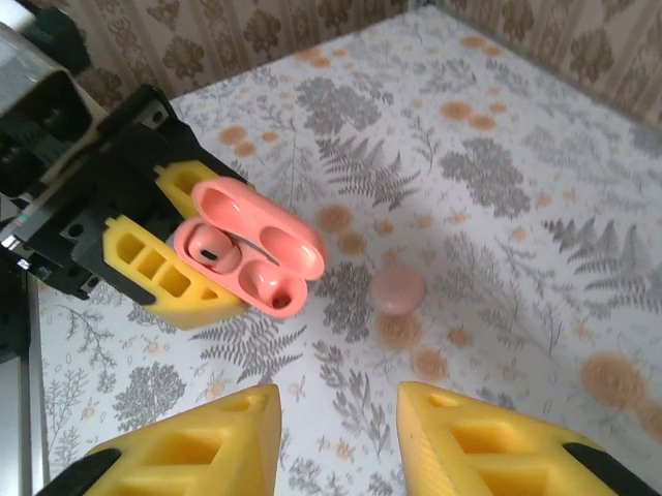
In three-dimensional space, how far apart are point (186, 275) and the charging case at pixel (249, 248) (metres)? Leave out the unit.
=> 0.028
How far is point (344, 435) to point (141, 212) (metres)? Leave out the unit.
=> 0.227
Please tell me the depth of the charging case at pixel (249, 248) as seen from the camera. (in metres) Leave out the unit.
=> 0.168
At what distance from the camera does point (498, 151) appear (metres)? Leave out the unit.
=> 0.485
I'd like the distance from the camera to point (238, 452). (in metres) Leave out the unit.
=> 0.062
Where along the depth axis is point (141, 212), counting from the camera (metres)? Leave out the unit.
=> 0.202
